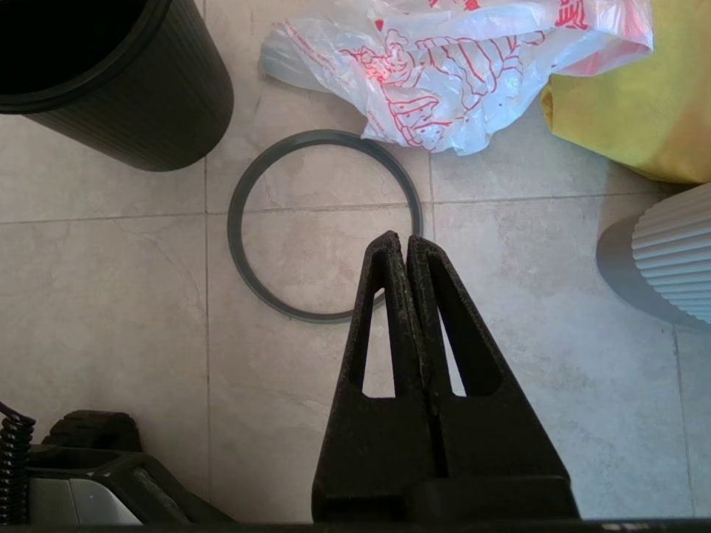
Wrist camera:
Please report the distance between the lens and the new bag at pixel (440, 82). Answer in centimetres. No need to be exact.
about 52 centimetres
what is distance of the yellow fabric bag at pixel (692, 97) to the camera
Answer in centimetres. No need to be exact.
about 42 centimetres
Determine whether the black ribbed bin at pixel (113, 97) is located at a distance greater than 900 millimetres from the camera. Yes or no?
no
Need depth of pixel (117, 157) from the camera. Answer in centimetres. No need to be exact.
about 56 centimetres
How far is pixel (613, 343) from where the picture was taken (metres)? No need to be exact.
about 0.59 metres
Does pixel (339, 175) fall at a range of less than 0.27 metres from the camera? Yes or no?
no
